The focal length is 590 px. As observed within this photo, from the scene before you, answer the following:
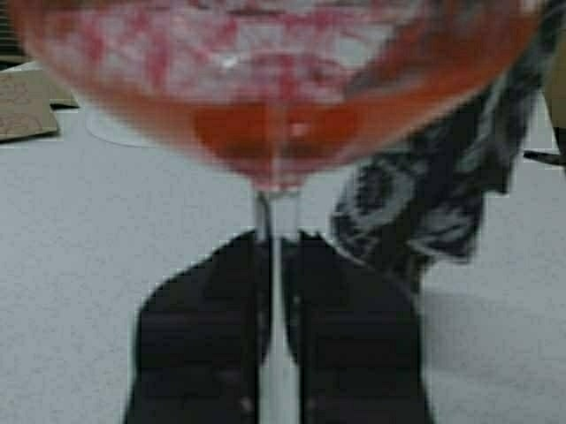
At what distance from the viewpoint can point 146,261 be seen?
463 mm

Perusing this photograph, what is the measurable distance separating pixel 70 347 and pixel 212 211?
0.200 meters

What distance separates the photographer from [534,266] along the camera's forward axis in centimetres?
46.0

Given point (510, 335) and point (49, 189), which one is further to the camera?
point (49, 189)

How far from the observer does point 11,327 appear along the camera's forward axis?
15.37 inches

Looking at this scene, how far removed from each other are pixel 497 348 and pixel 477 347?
1.3cm

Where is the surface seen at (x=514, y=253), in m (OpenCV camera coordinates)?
(0.185, 0.019, 0.477)

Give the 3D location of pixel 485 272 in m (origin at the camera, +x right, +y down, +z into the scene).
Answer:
(0.154, 0.033, 0.452)

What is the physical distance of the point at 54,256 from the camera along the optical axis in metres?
0.467

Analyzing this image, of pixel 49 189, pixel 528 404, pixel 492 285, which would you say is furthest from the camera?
pixel 49 189

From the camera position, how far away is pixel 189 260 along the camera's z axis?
0.465m

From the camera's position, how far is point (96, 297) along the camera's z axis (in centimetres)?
42.0

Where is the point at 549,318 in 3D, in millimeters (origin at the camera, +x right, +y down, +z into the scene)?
(181, 61, 402)

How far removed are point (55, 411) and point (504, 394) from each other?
10.07 inches

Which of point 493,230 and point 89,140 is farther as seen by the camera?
point 89,140

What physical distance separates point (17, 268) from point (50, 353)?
0.115 meters

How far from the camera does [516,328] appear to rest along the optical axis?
0.394m

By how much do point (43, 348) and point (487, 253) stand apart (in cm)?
33.8

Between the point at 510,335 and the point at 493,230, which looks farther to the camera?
the point at 493,230

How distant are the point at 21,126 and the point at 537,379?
0.630 m

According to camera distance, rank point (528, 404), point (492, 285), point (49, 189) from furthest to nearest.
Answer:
point (49, 189) > point (492, 285) > point (528, 404)

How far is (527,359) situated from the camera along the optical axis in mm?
367

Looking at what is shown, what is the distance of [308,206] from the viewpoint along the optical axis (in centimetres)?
54.8
